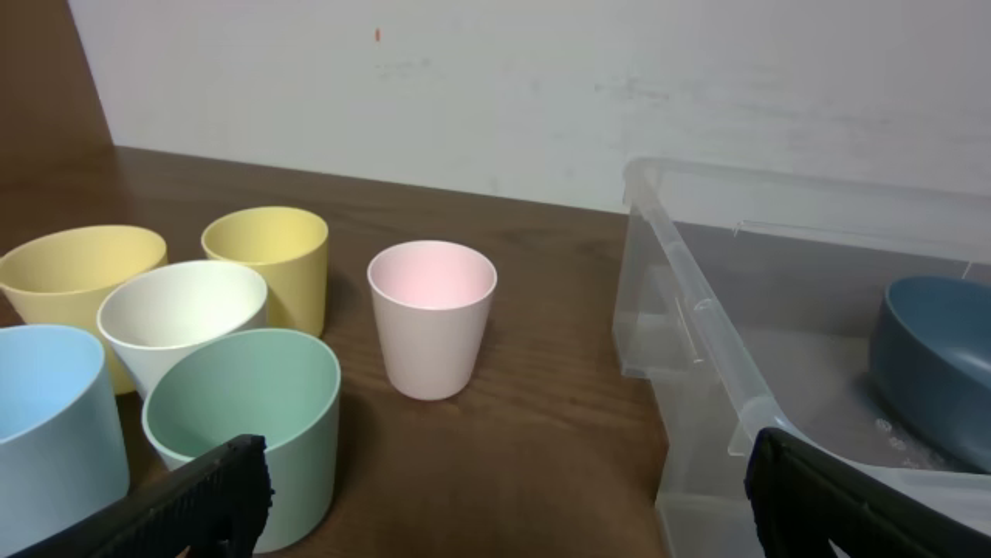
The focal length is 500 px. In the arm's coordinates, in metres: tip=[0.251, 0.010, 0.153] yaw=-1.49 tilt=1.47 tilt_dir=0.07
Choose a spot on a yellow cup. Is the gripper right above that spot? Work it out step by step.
Yellow cup: pixel (64, 270)
Going straight down, the gripper lands: below the image
Gap right in the image ≈ -0.254 m
Gap up in the image ≈ 0.195 m
Image right, in the arm's axes = (cos(yaw), sin(yaw)) = (cos(-1.49), sin(-1.49)) = (0.081, -0.997)
Image up, in the arm's axes = (-sin(yaw), cos(yaw)) = (0.997, 0.081)
Move = gap right × image right + gap up × image up = -0.254 × (0.081, -0.997) + 0.195 × (0.997, 0.081) = (0.174, 0.269) m
Goal = tip + move = (0.251, 0.010) + (0.174, 0.269) = (0.425, 0.279) m
Length of the move = √(0.174² + 0.269²) = 0.320 m
Lined up (within 0.02 m)? 0.320 ≥ 0.02, so no
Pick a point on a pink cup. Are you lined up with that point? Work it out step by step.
Pink cup: pixel (431, 278)
Going straight down, the gripper lands: below the image
Gap right in the image ≈ -0.034 m
Gap up in the image ≈ 0.227 m
Image right, in the arm's axes = (cos(yaw), sin(yaw)) = (cos(-1.49), sin(-1.49)) = (0.081, -0.997)
Image up, in the arm's axes = (-sin(yaw), cos(yaw)) = (0.997, 0.081)
Move = gap right × image right + gap up × image up = -0.034 × (0.081, -0.997) + 0.227 × (0.997, 0.081) = (0.224, 0.052) m
Goal = tip + move = (0.251, 0.010) + (0.224, 0.052) = (0.475, 0.062) m
Length of the move = √(0.224² + 0.052²) = 0.230 m
Lined up (within 0.02 m)? 0.230 ≥ 0.02, so no
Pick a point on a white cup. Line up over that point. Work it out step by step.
White cup: pixel (194, 301)
Going straight down, the gripper lands: below the image
Gap right in the image ≈ -0.166 m
Gap up in the image ≈ 0.177 m
Image right, in the arm's axes = (cos(yaw), sin(yaw)) = (cos(-1.49), sin(-1.49)) = (0.081, -0.997)
Image up, in the arm's axes = (-sin(yaw), cos(yaw)) = (0.997, 0.081)
Move = gap right × image right + gap up × image up = -0.166 × (0.081, -0.997) + 0.177 × (0.997, 0.081) = (0.163, 0.180) m
Goal = tip + move = (0.251, 0.010) + (0.163, 0.180) = (0.414, 0.190) m
Length of the move = √(0.163² + 0.180²) = 0.243 m
Lined up to begin with (within 0.02 m)? 0.243 ≥ 0.02, so no
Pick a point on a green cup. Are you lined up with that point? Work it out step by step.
Green cup: pixel (253, 385)
Going straight down, the gripper lands: below the image
Gap right in the image ≈ -0.111 m
Gap up in the image ≈ 0.123 m
Image right, in the arm's axes = (cos(yaw), sin(yaw)) = (cos(-1.49), sin(-1.49)) = (0.081, -0.997)
Image up, in the arm's axes = (-sin(yaw), cos(yaw)) = (0.997, 0.081)
Move = gap right × image right + gap up × image up = -0.111 × (0.081, -0.997) + 0.123 × (0.997, 0.081) = (0.114, 0.121) m
Goal = tip + move = (0.251, 0.010) + (0.114, 0.121) = (0.365, 0.131) m
Length of the move = √(0.114² + 0.121²) = 0.166 m
Lined up (within 0.02 m)? 0.166 ≥ 0.02, so no
